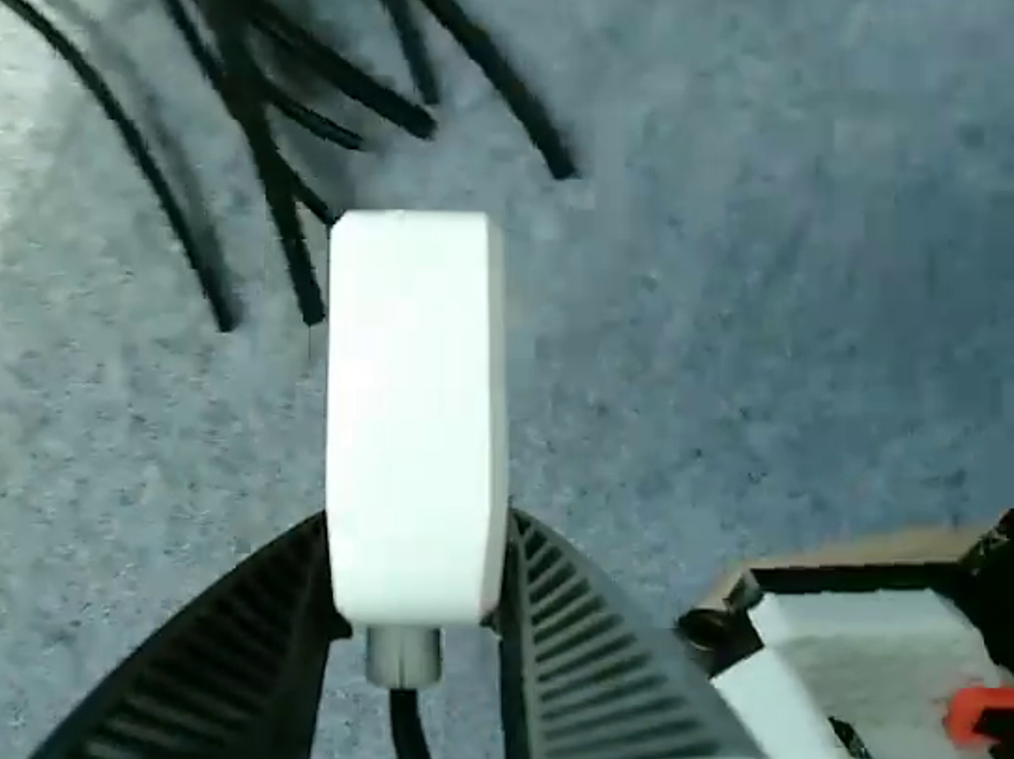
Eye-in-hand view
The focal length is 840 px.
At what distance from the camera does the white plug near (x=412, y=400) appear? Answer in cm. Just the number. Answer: 10.6
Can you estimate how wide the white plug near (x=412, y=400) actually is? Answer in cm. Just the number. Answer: 2.3
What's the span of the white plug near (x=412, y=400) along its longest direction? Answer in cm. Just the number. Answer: 5.3
